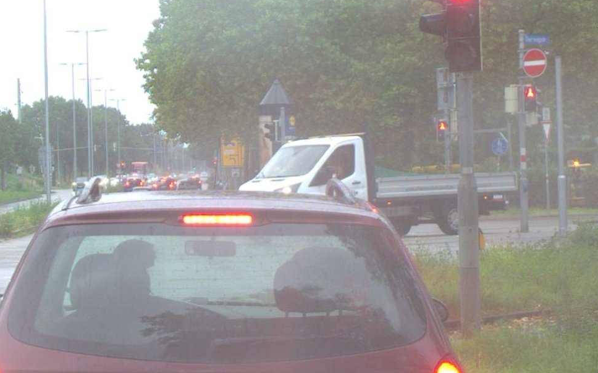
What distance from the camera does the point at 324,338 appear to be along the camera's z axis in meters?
6.14

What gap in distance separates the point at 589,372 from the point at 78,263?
7235mm

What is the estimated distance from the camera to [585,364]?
13.3 metres

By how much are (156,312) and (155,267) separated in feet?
0.46

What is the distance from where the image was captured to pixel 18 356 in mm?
6123

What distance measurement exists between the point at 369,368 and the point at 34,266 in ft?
3.35

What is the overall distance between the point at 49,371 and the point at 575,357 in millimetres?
7871

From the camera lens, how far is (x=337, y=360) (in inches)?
240

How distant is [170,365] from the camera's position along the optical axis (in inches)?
240

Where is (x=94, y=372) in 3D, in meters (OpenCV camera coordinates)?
(-0.59, 0.53, 6.05)

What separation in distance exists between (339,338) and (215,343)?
357 mm

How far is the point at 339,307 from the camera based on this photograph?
242 inches

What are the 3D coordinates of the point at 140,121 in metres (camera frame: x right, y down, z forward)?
(-0.45, -0.19, 6.08)

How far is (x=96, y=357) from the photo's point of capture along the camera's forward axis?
6193 millimetres

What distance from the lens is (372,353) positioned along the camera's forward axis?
612cm

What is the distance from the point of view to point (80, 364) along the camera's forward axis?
6.14 meters

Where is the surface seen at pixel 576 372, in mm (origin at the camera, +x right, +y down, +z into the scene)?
(1718, 1146, 13217)

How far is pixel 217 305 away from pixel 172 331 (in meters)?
0.16
